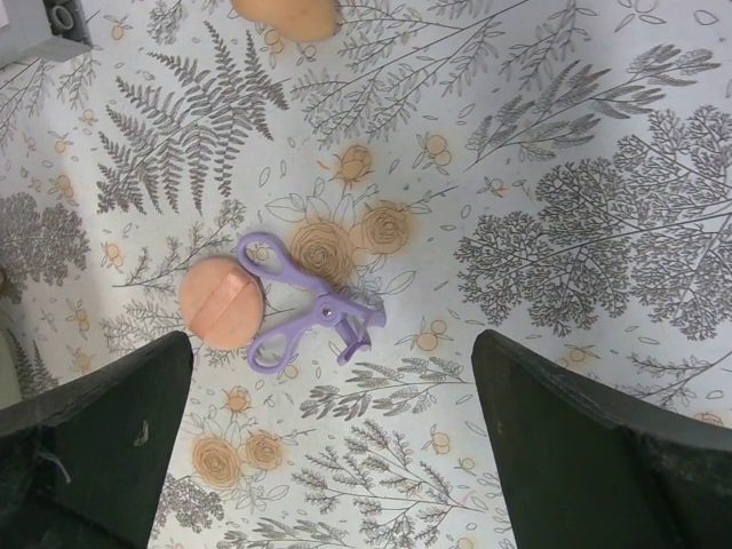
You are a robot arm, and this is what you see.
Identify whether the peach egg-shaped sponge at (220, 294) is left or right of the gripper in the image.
left

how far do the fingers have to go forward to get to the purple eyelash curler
8.6 cm

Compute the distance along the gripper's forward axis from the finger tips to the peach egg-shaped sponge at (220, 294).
10.6 cm

